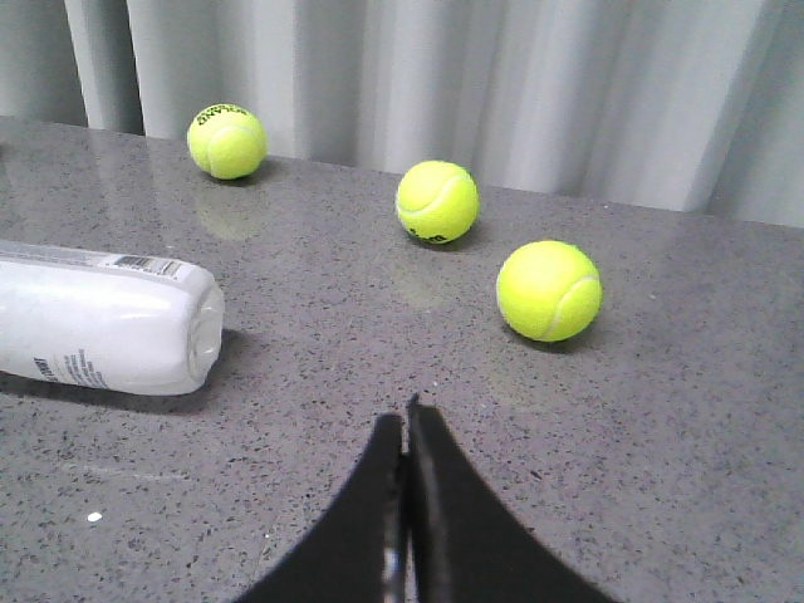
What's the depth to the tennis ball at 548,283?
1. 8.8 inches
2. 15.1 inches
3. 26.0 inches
2
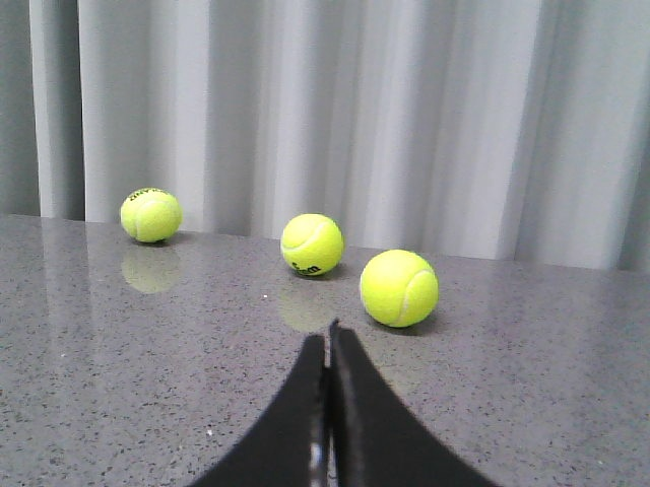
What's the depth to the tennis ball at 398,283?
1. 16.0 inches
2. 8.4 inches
1
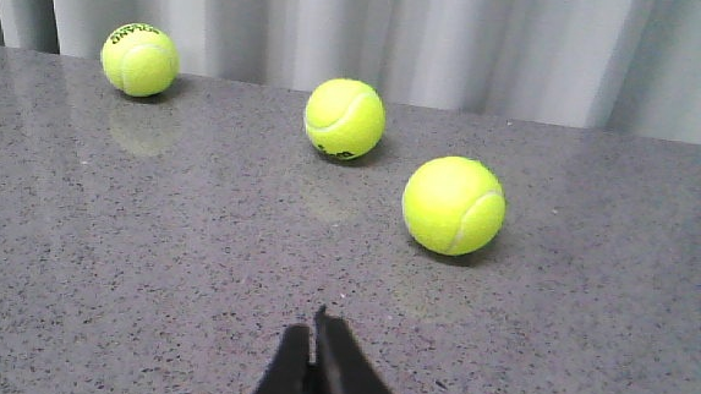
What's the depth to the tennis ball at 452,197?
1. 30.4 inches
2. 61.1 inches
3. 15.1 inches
3
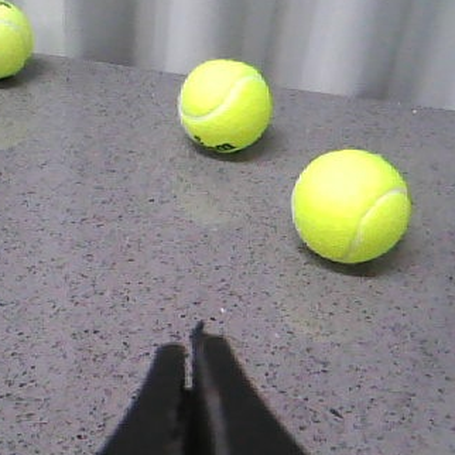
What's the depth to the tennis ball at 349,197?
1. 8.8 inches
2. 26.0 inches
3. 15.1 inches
3
